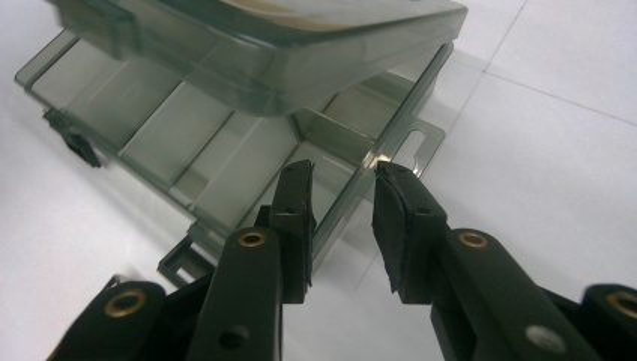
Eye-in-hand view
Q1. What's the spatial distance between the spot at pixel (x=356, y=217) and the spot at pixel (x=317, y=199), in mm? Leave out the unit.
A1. 22

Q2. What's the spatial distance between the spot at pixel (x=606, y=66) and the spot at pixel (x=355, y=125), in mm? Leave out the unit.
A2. 133

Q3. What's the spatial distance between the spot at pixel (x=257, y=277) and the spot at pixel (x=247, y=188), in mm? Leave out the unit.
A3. 102

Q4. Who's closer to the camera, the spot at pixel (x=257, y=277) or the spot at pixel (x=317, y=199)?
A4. spot at pixel (x=257, y=277)

